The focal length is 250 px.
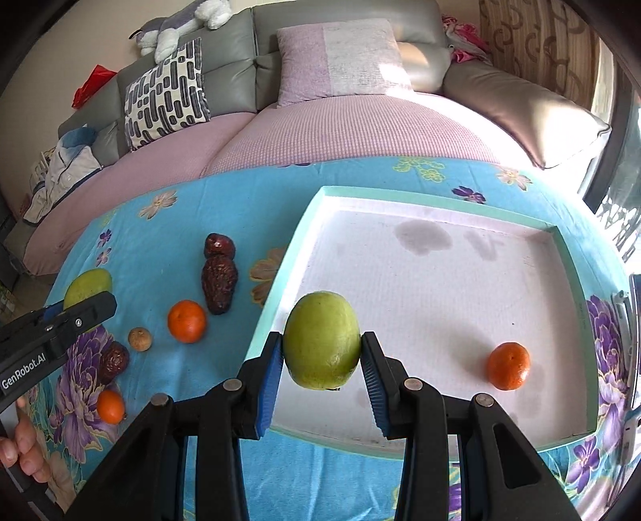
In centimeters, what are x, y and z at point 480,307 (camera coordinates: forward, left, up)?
(17.8, -13.9, -2.8)

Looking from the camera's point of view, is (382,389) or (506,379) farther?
(506,379)

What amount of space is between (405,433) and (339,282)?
157 millimetres

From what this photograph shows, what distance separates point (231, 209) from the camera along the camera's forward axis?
30.6cm

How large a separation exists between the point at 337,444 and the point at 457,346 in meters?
0.115

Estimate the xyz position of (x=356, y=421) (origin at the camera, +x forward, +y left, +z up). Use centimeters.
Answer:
(14.7, -2.6, -10.1)

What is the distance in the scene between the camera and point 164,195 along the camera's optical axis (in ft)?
1.216

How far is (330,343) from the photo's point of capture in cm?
10.3

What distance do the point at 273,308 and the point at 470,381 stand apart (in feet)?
0.533

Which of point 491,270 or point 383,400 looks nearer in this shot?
point 383,400

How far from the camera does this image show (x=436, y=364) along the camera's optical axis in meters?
0.160

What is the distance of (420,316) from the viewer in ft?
0.604

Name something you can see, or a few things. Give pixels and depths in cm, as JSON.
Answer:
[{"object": "tray", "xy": [441, 200], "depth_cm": 22.4}]

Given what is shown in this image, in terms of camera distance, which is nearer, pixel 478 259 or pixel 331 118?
pixel 478 259

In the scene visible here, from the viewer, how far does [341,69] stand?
511 millimetres

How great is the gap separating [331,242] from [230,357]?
143 millimetres

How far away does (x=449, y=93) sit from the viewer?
59.0 cm

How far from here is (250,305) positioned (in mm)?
217
